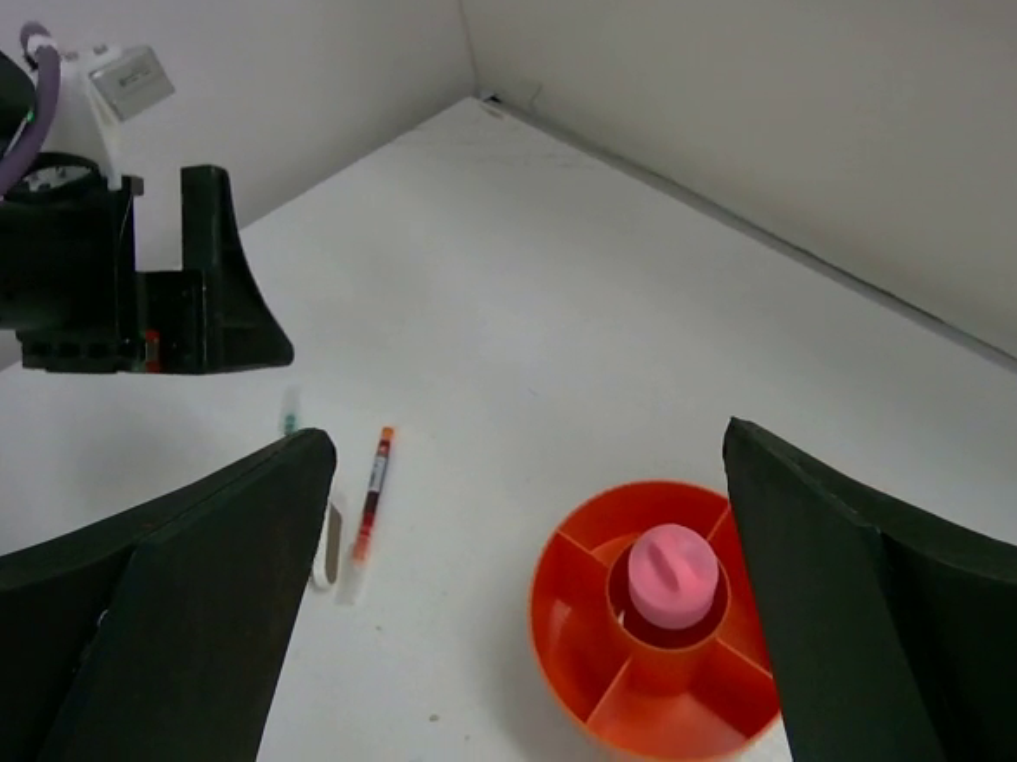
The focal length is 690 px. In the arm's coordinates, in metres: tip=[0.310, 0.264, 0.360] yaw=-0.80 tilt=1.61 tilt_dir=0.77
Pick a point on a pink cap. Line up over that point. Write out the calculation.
Pink cap: at (673, 561)
Where the gripper would land: (578, 725)
Offset right in the image ≈ 0.047 m
Offset up in the image ≈ 0.052 m
Image right, in the arm's axes = (cos(yaw), sin(yaw)) = (cos(-0.80), sin(-0.80)) = (0.697, -0.717)
Image up, in the arm's axes = (-sin(yaw), cos(yaw)) = (0.717, 0.697)
Move = offset right × image right + offset up × image up = 0.047 × (0.697, -0.717) + 0.052 × (0.717, 0.697) = (0.070, 0.003) m
Goal = tip + move = (0.310, 0.264) + (0.070, 0.003) = (0.380, 0.267) m
Distance to move = √(0.070² + 0.003²) = 0.070 m
Lined up before the move (within 0.02 m)? 0.070 ≥ 0.02, so no
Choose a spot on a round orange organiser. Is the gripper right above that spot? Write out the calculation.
Round orange organiser: at (645, 619)
Where the gripper would land: (578, 725)
Offset right in the image ≈ 0.035 m
Offset up in the image ≈ 0.039 m
Image right, in the arm's axes = (cos(yaw), sin(yaw)) = (cos(-0.80), sin(-0.80)) = (0.697, -0.717)
Image up, in the arm's axes = (-sin(yaw), cos(yaw)) = (0.717, 0.697)
Move = offset right × image right + offset up × image up = 0.035 × (0.697, -0.717) + 0.039 × (0.717, 0.697) = (0.052, 0.002) m
Goal = tip + move = (0.310, 0.264) + (0.052, 0.002) = (0.362, 0.266) m
Distance to move = √(0.052² + 0.002²) = 0.052 m
Lined up (within 0.02 m)? 0.052 ≥ 0.02, so no
